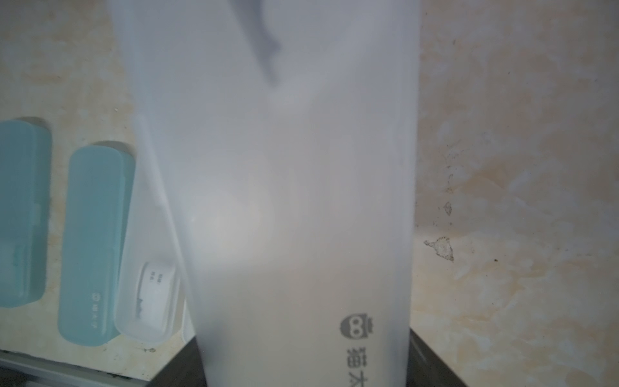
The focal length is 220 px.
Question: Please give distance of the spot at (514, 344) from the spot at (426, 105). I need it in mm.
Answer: They're about 224 mm apart.

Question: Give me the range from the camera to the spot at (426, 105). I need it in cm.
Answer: Roughly 21.3 cm.

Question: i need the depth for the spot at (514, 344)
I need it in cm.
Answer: 20.0 cm.

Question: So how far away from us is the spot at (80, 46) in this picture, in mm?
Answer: 272 mm from the camera.

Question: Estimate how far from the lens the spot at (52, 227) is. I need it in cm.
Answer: 27.3 cm, roughly.

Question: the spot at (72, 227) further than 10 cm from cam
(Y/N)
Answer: Y

